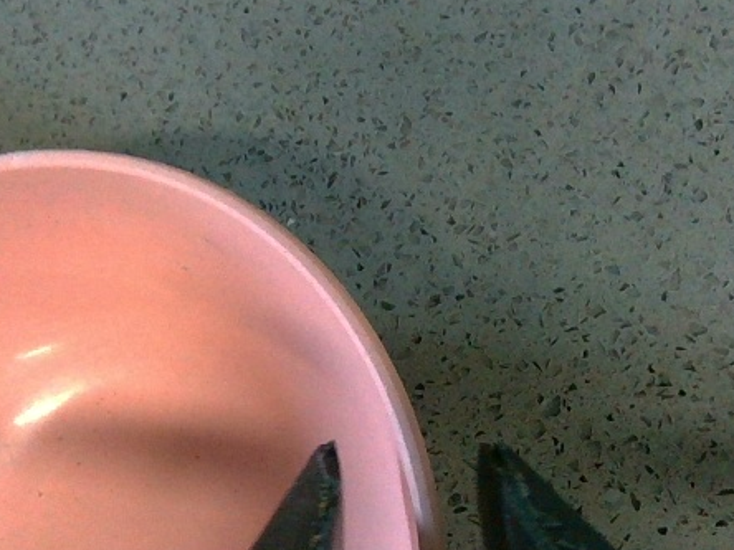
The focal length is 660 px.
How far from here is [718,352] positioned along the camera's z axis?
135mm

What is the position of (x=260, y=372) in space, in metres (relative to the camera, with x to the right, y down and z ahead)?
(-0.022, 0.020, 0.133)

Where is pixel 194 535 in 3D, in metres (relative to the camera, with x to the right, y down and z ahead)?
(-0.037, 0.056, 0.136)

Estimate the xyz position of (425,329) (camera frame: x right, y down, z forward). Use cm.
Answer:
(1.3, 1.2, 14.5)

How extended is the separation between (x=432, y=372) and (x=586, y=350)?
3.2cm

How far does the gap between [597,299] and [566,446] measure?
0.032 meters

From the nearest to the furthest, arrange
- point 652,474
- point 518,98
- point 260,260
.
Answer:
point 260,260
point 652,474
point 518,98

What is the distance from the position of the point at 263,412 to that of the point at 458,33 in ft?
0.337

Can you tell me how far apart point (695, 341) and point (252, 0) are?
13.7cm

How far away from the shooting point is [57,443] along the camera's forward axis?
142mm

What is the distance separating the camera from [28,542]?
0.137 m

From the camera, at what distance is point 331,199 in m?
0.158

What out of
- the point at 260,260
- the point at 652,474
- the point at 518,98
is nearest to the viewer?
the point at 260,260

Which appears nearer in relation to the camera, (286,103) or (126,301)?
(126,301)

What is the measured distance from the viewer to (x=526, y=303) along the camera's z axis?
0.471 feet

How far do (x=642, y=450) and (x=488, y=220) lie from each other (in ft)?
0.189

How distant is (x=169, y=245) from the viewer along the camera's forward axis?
12.1 centimetres

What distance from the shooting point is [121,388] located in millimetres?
143

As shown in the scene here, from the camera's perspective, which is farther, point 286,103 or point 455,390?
point 286,103

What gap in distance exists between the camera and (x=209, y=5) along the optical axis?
0.589ft

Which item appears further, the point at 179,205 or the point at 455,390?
the point at 455,390

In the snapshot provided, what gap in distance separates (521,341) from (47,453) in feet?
0.353

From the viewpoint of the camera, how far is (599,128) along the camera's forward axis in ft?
0.503
